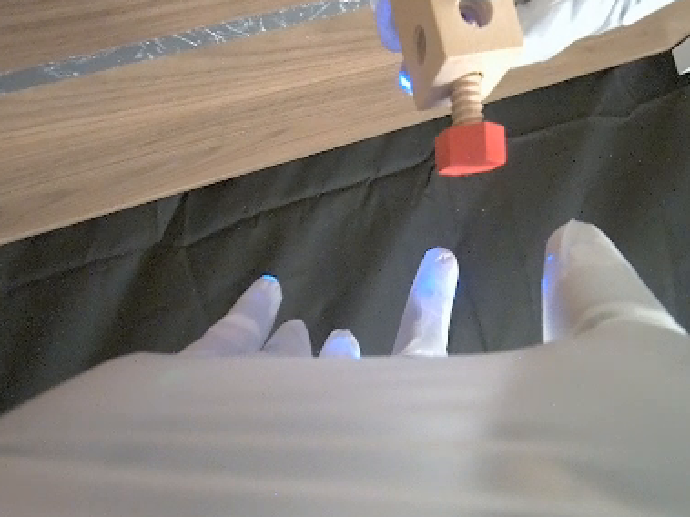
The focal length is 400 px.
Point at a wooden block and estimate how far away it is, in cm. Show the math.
Pixel: (461, 37)
Edges: (403, 44), (517, 20)
Size in pixels = √((517 - 403)² + (44 - 20)²) = 116 px
Physical size ≈ 3.9 cm
Depth = focal length · physical size / size in pixels = 400 · 3.9 / 116 = 13.4 cm
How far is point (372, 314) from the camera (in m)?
0.595
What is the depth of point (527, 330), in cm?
66.7
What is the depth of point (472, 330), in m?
0.643
